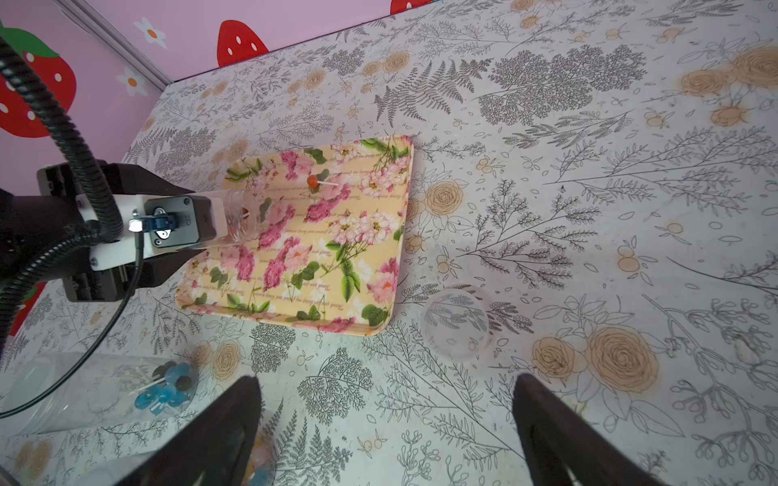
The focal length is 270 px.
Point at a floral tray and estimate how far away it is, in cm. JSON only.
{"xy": [314, 276], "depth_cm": 30.0}
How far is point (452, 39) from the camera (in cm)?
38.3
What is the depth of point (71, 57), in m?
0.583
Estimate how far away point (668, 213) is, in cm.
21.3
